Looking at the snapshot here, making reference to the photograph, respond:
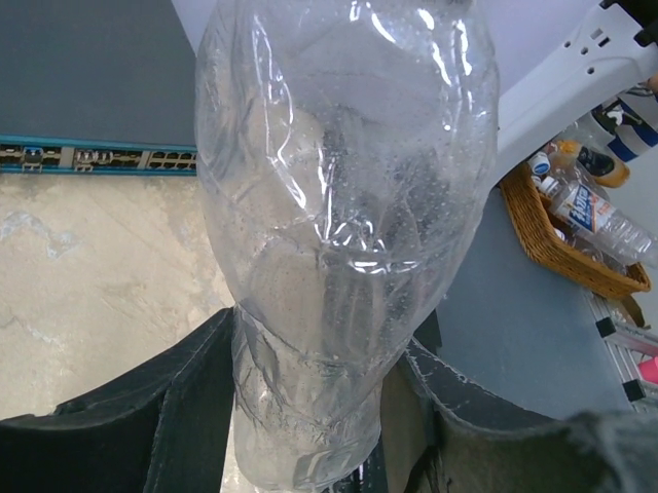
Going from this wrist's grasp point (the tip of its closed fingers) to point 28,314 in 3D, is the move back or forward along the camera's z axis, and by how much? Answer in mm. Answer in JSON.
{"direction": "forward", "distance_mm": 173}

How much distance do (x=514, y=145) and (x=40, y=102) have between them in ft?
1.394

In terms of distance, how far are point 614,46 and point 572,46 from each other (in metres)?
0.033

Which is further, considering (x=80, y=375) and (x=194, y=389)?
(x=80, y=375)

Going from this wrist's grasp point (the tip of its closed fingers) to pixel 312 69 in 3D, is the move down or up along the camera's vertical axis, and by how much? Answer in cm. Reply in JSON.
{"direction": "up", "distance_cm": 5.8}

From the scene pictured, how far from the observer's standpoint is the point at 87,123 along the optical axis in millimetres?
397

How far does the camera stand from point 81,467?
5.1 cm

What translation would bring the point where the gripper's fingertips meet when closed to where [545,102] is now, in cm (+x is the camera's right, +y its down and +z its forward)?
(19.7, -15.2, 24.0)

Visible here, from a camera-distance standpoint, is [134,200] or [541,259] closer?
[134,200]

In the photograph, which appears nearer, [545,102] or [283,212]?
[283,212]

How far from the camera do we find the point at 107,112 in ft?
1.366

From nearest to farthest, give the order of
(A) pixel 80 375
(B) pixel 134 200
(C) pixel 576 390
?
(A) pixel 80 375, (B) pixel 134 200, (C) pixel 576 390

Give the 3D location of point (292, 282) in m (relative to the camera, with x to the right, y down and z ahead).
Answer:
(-0.007, 0.007, 0.089)

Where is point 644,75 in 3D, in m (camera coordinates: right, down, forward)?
(0.257, -0.140, 0.358)

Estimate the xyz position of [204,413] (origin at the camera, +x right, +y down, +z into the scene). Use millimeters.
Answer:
(-28, 38, 100)

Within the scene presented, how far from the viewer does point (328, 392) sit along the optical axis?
0.103m

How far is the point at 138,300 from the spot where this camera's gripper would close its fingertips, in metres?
0.273

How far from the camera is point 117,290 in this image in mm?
368

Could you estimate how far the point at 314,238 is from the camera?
0.279ft

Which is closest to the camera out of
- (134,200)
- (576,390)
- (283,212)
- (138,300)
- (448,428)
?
(448,428)

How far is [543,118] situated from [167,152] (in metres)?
0.354

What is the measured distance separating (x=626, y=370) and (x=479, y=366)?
37.6 centimetres

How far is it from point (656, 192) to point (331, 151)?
301.3 centimetres

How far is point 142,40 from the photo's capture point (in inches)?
19.80

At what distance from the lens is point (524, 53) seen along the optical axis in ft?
2.177

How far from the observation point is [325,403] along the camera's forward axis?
10.5cm

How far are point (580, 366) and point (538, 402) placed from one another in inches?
6.15
